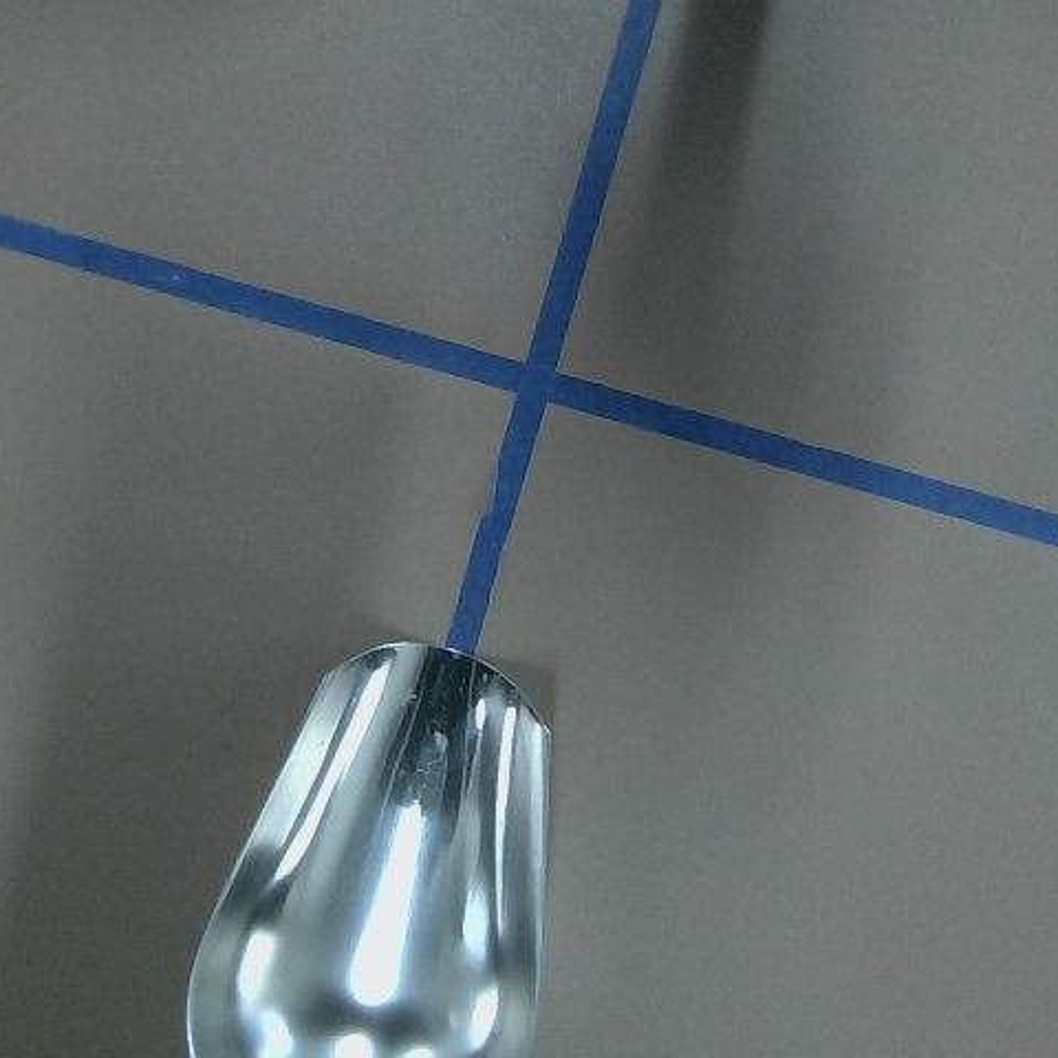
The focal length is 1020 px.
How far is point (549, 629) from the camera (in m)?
0.322
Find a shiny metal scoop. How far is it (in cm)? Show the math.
Position in the image: (375, 931)
Opposite edges: (246, 848), (546, 859)
Apparent size = √((546 - 246)² + (859 - 848)²) = 300 px
Physical size ≈ 8.9 cm
Distance = focal length · physical size / apparent size = 1020 · 8.9 / 300 = 30.3 cm
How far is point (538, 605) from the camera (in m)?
0.322
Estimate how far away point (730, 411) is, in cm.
32.3
